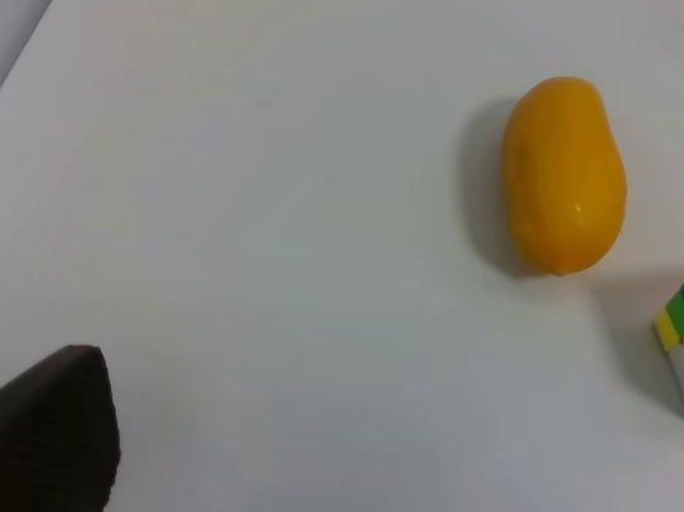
What distance lies between the mango @ (x=564, y=174) and the tips of the gripper, in inches?
Answer: 6.0 inches.
